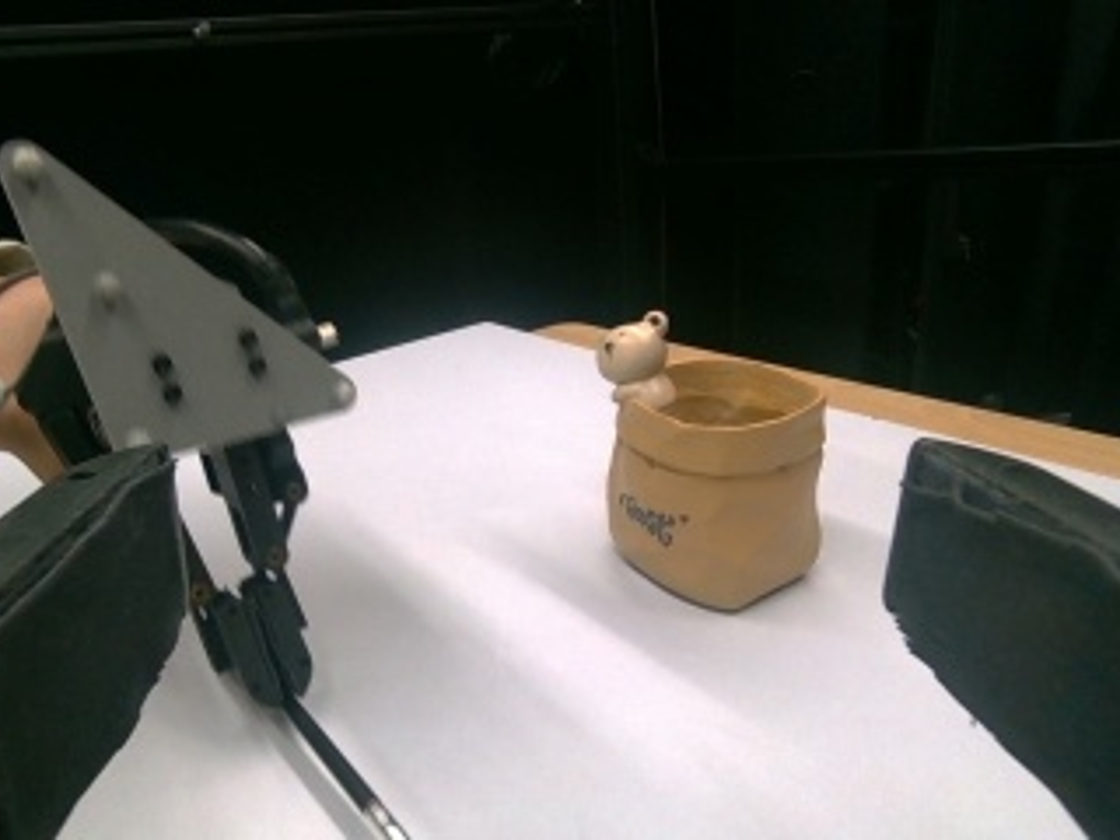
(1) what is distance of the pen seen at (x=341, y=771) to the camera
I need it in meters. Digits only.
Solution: 0.227
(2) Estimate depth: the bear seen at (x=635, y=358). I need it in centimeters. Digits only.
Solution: 29.0
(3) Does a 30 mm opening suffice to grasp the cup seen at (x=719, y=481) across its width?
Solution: no
